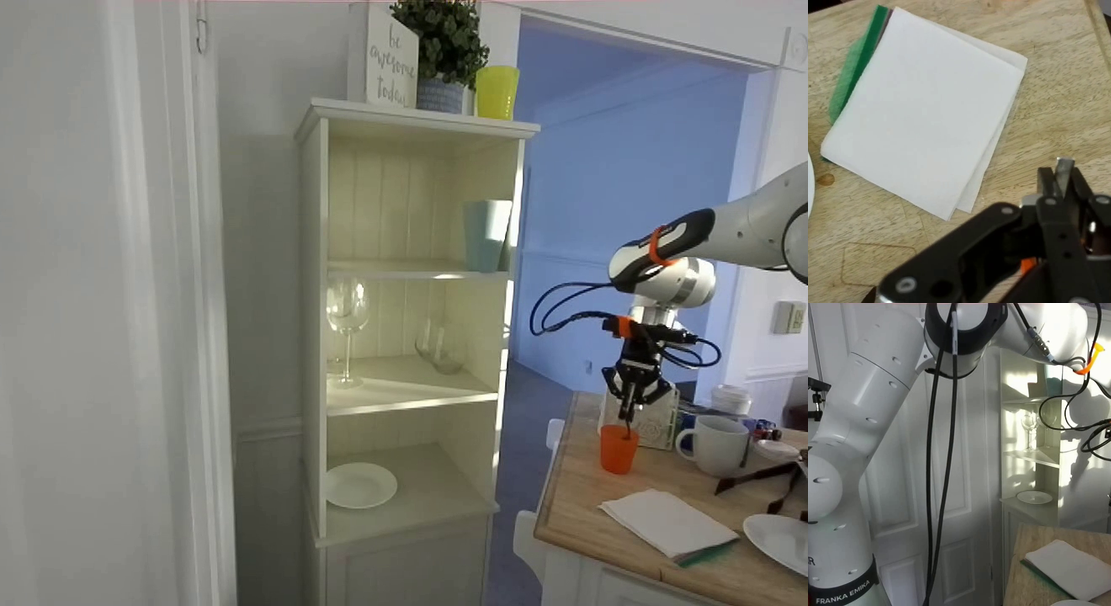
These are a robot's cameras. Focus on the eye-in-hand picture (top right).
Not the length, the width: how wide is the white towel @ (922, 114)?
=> The white towel @ (922, 114): about 151 millimetres.
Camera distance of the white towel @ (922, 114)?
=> 303 millimetres or so.
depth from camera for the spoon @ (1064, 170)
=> About 160 millimetres.
